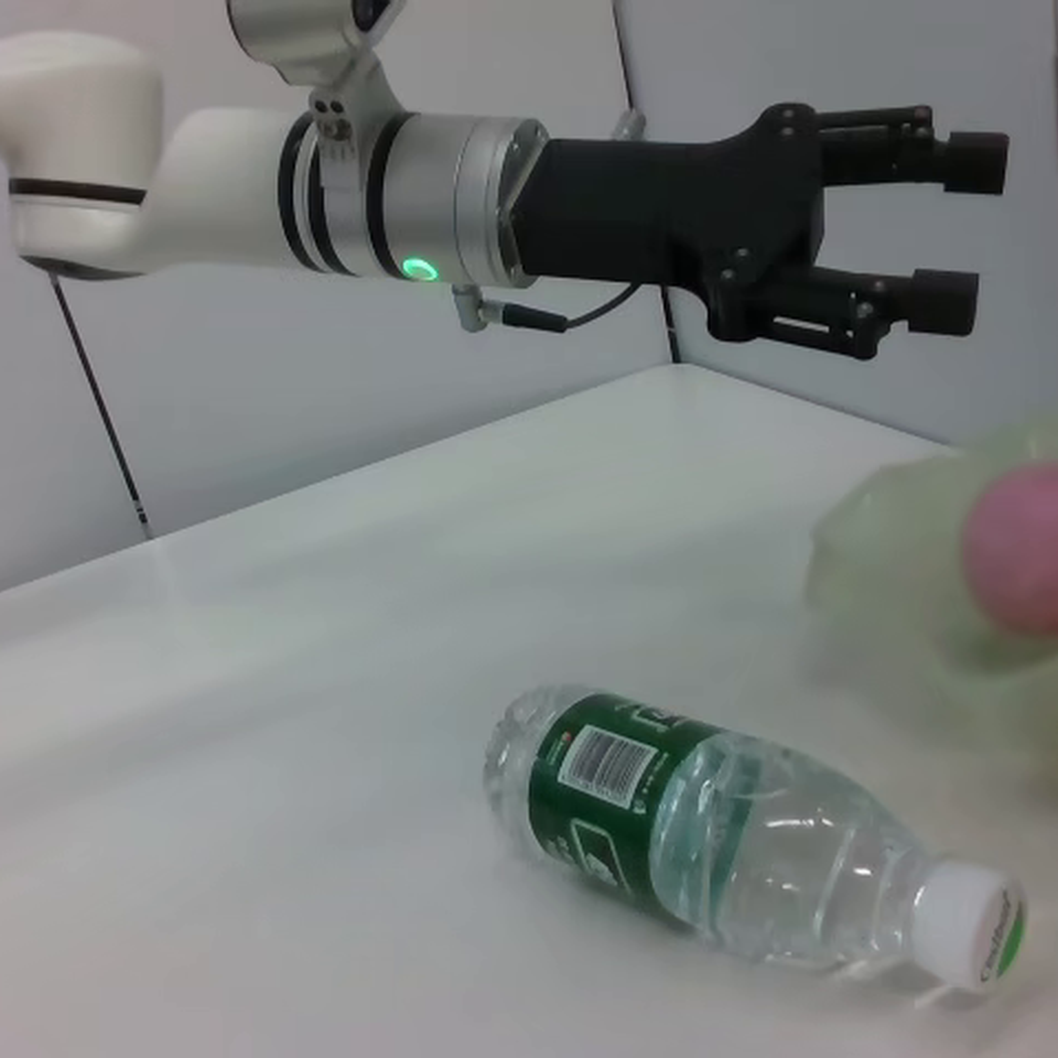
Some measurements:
* **the bottle physical width:** 6.5 cm.
* **the bottle max extent:** 18.5 cm.
* **the plate distance to camera:** 56.5 cm.
